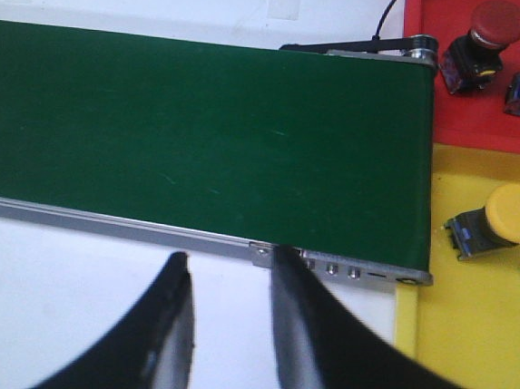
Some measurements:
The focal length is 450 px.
- the yellow tray at (474,317) left or right of hand: Right
- the red tray at (465,117) L/R of the fingertips: Right
- camera depth of the yellow tray at (474,317): 32.2 cm
- required vertical fingertip shift to the yellow tray at (474,317), wrist frame: Down by 14.7 cm
- the red tray at (465,117) forward separation from the fingertips along the approach axis: 27.5 cm
